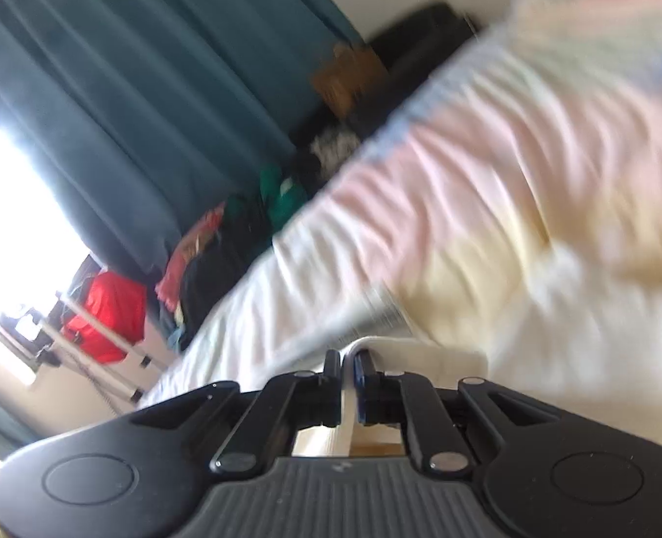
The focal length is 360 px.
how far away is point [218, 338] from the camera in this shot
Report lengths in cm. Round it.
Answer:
50 centimeters
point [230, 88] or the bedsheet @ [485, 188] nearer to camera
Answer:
The bedsheet @ [485, 188]
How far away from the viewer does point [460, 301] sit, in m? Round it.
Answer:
0.27 meters
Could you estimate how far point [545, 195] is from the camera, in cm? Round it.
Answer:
27 centimeters
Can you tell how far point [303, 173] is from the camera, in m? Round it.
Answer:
1.20 meters
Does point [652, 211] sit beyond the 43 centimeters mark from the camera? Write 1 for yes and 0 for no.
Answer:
0
